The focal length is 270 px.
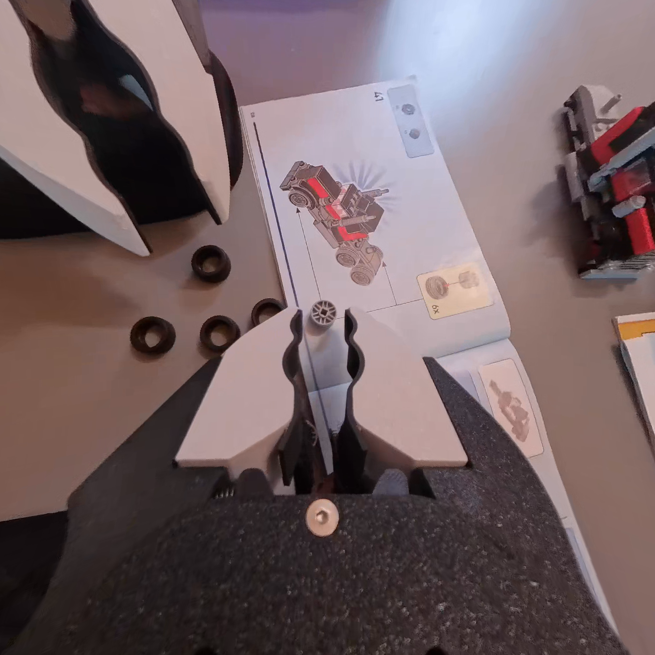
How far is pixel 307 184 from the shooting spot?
0.180 meters

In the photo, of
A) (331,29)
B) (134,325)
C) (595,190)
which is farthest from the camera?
(331,29)

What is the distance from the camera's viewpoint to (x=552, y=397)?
163 millimetres

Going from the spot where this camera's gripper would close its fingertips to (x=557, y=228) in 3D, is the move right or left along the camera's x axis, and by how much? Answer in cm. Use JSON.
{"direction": "right", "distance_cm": 15.6}

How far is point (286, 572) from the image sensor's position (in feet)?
0.143

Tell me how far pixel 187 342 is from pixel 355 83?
0.698ft

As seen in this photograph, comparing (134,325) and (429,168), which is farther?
(429,168)

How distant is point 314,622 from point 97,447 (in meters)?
0.163

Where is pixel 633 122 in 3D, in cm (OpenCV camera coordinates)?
(16.3, -10.9, 14.7)

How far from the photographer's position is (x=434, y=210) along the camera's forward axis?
0.594 feet

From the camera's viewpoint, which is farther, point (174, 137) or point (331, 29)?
point (331, 29)

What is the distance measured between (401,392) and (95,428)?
165 millimetres

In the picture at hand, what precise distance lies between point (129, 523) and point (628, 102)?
1.204 ft

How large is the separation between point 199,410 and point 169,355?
99mm

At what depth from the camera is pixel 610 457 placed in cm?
15.8

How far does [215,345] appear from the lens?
5.98 inches

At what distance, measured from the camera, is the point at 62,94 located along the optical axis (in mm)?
153

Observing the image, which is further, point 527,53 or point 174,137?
point 527,53

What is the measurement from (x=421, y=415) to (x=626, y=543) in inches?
7.22

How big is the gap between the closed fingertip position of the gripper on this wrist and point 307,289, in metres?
0.028

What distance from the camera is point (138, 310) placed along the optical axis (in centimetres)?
16.0

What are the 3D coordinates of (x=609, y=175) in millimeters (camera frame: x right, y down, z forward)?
(168, -90, 163)

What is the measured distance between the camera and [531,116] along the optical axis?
0.199 m

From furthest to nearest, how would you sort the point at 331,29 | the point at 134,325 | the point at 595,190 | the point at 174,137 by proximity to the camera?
1. the point at 331,29
2. the point at 595,190
3. the point at 134,325
4. the point at 174,137

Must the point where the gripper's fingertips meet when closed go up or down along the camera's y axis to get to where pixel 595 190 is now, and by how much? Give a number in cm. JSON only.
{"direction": "up", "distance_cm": 7.8}

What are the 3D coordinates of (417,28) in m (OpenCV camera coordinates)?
(0.068, -0.227, 0.208)

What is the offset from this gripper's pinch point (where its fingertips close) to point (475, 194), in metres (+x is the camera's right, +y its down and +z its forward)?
(0.101, -0.081, 0.040)
